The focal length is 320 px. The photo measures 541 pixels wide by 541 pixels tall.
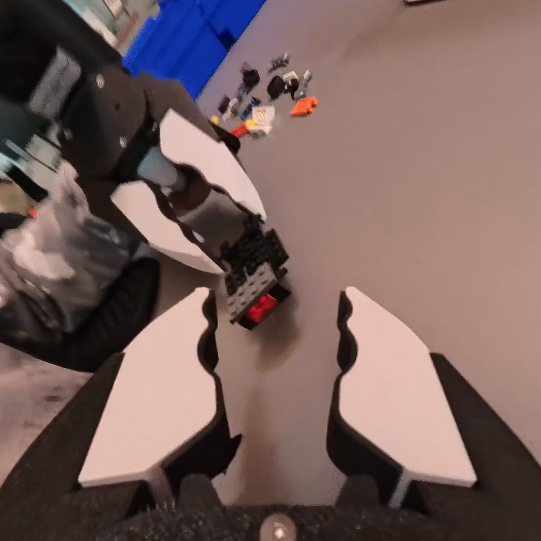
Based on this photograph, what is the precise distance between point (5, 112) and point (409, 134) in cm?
544.9

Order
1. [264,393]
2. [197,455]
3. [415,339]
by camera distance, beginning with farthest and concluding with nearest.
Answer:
[264,393], [415,339], [197,455]

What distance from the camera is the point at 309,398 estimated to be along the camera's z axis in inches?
6.79

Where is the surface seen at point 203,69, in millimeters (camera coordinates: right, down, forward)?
(-112, -333, 593)

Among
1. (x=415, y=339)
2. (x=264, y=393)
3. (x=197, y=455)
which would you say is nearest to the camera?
(x=197, y=455)

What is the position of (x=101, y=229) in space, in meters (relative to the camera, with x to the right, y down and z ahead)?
(-0.178, -0.039, 0.349)

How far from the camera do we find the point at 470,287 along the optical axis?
0.14 metres

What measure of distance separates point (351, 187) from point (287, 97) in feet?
0.62

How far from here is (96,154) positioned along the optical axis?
23.1 cm

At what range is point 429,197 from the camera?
0.608 ft

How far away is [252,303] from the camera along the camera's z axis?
0.16m

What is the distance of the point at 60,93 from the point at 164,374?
0.718 feet

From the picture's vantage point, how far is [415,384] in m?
0.08

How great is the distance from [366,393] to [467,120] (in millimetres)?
190

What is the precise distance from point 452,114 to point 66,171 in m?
0.33

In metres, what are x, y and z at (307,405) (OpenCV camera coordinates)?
(0.021, 0.078, 0.171)

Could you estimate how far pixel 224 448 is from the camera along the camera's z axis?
7.3cm

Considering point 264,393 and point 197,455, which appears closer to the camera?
point 197,455

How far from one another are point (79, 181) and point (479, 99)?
263mm

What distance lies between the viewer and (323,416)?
161 mm

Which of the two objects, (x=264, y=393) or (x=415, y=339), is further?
(x=264, y=393)

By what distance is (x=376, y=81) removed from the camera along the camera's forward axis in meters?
0.27
